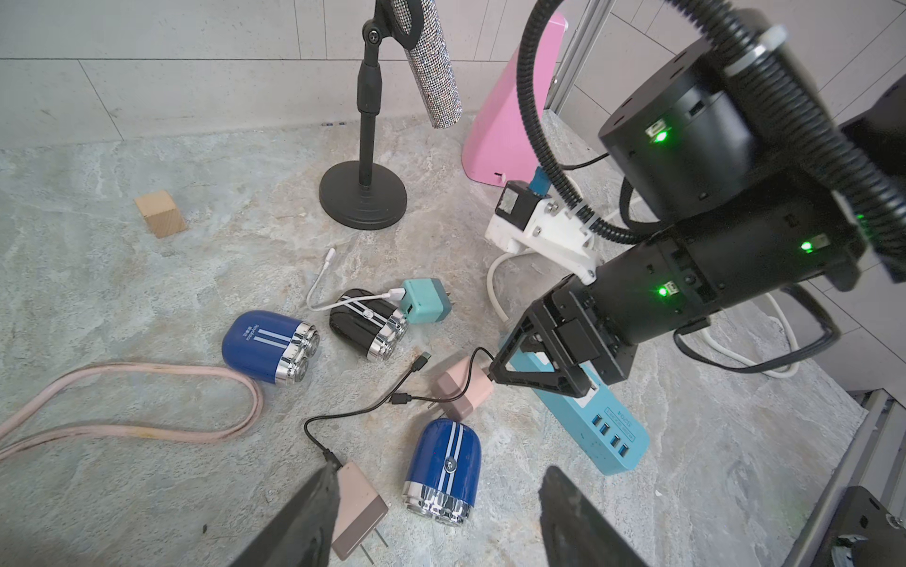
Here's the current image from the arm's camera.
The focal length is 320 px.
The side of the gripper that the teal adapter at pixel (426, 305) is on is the left.
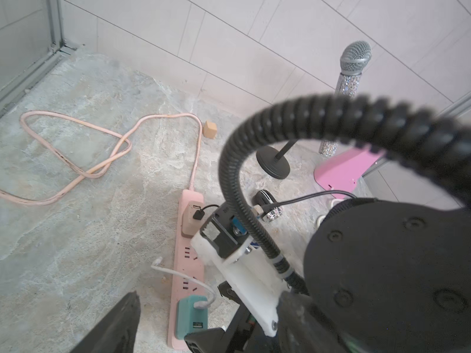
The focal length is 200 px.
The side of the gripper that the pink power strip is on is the left.
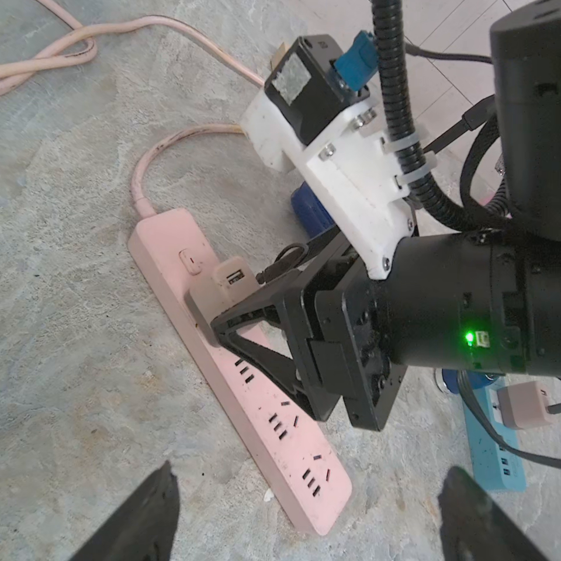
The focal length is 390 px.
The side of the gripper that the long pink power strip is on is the left.
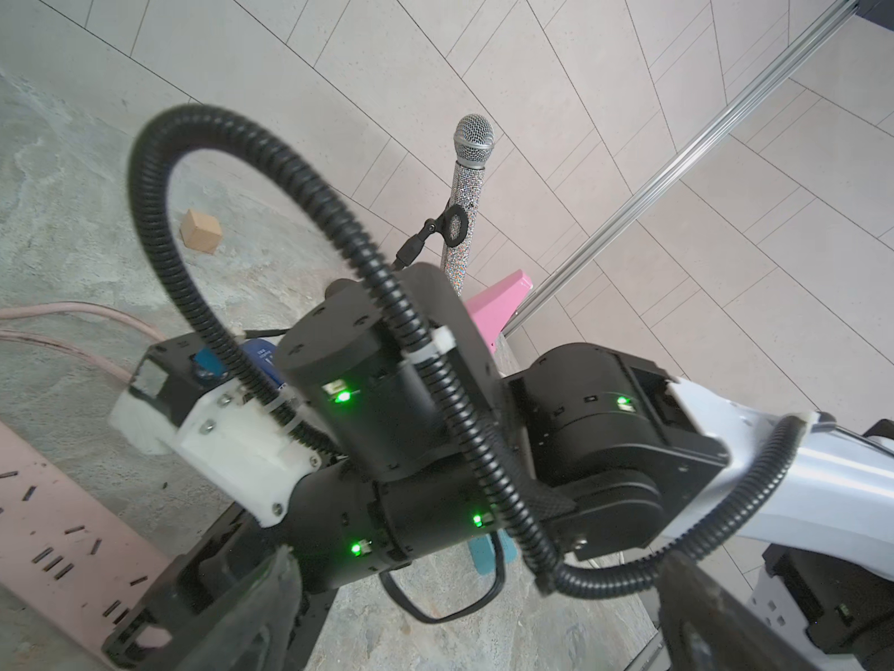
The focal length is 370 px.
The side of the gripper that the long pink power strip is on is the left.
